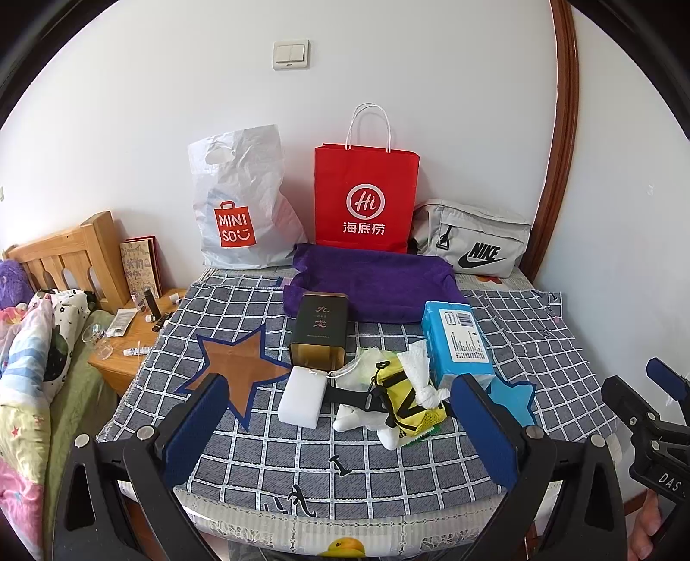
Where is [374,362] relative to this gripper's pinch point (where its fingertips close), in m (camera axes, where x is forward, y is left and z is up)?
(0.226, -0.046, -0.051)

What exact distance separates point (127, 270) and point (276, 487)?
0.892 metres

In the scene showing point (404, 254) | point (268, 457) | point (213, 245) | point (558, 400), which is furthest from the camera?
point (404, 254)

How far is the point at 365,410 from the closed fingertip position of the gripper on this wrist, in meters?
0.224

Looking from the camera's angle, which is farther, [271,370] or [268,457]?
[271,370]

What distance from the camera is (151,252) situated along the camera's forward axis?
2.313 feet

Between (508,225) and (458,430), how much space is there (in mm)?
545

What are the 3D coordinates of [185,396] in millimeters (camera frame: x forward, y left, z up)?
(327, 231, -144)

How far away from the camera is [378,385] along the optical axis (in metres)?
0.319

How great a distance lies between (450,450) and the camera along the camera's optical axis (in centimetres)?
29.3

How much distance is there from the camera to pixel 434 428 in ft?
1.039

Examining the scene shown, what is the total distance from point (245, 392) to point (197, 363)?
0.106m

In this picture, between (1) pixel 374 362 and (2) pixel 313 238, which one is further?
(2) pixel 313 238

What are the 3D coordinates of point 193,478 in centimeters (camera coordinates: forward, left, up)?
(23.6, 18.3, -22.2)

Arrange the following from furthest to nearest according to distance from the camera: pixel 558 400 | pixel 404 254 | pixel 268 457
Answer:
pixel 404 254
pixel 558 400
pixel 268 457

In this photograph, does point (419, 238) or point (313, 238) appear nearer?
point (419, 238)

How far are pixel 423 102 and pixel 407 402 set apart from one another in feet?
2.188

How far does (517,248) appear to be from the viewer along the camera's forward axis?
601mm

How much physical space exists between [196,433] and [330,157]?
55.1cm

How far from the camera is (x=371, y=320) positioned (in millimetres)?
479

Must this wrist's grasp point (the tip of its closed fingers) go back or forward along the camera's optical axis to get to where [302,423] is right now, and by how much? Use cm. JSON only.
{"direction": "forward", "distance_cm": 17.7}

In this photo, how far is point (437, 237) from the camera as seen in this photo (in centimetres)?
61.9

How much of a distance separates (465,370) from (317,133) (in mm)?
605

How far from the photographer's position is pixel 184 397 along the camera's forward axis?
0.325m

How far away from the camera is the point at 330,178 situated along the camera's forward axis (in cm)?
53.0

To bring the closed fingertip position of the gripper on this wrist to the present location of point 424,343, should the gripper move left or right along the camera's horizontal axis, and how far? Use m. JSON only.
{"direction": "right", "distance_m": 0.109}

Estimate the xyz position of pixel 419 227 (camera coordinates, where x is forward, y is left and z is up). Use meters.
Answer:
(0.637, -0.200, 0.184)
